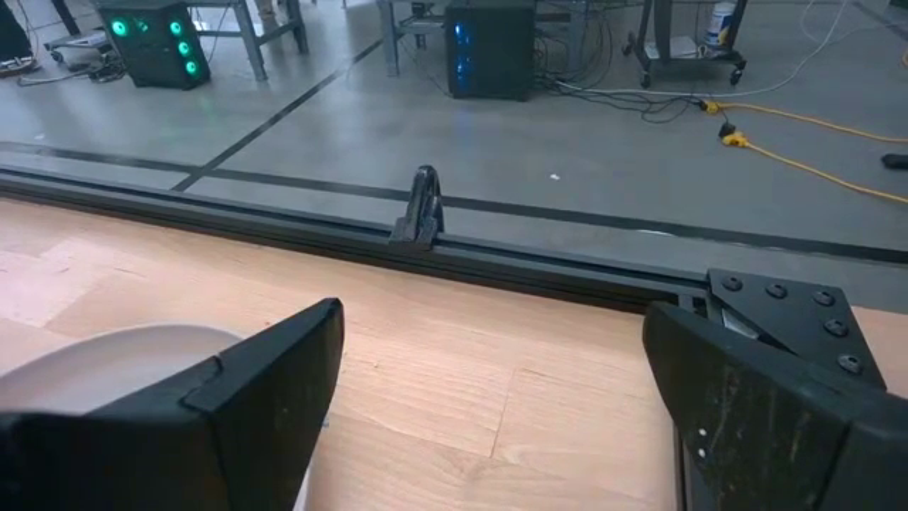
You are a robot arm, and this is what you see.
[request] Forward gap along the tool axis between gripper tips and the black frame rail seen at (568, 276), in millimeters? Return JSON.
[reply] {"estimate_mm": 144}
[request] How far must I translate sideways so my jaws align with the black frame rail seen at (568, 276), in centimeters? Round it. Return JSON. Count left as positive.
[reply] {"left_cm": -6}
